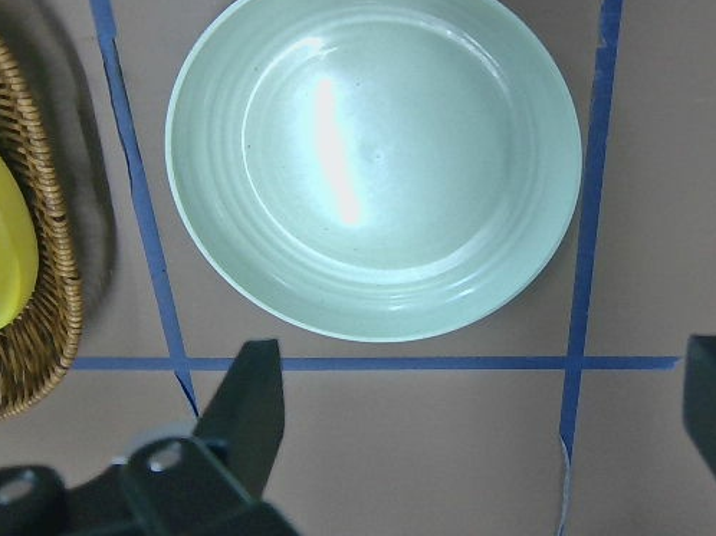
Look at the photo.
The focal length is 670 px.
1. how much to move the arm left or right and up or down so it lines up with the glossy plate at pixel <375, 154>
Left 44 mm, up 19 mm.
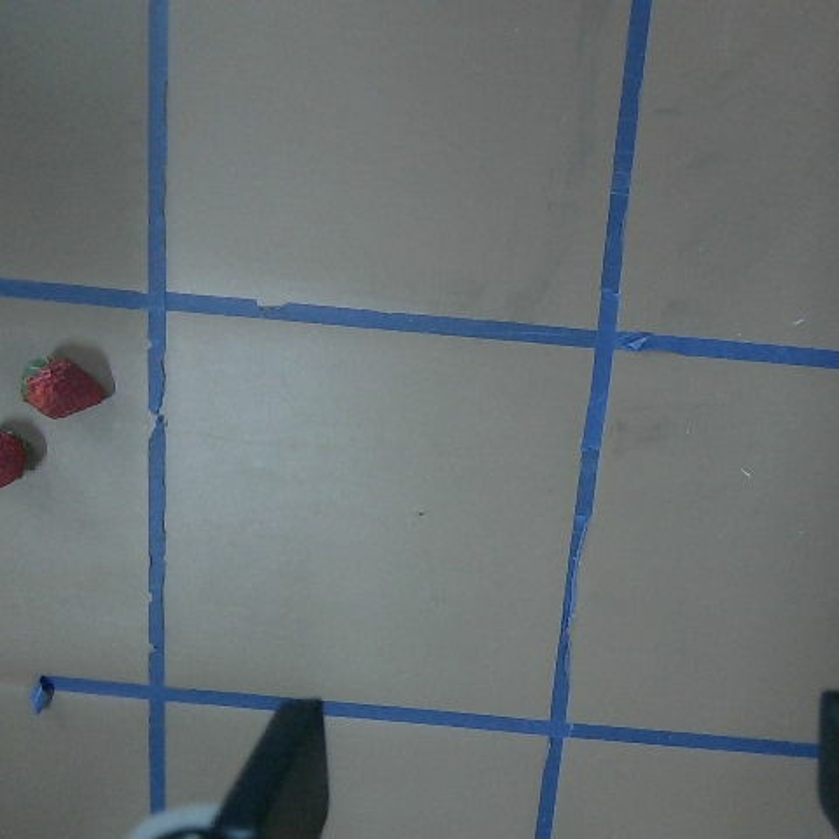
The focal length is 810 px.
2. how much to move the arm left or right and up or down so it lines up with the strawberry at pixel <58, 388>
Left 247 mm, up 48 mm.
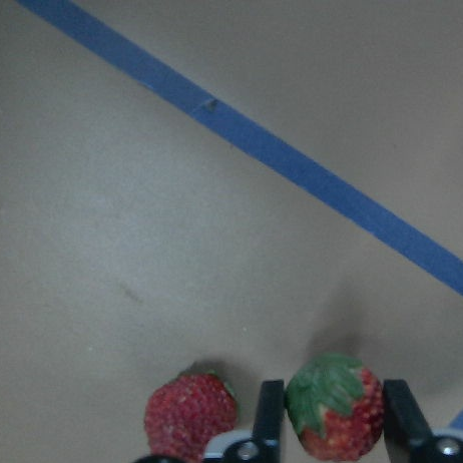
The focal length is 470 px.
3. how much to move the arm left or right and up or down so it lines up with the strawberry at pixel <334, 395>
Left 2 mm, up 16 mm.
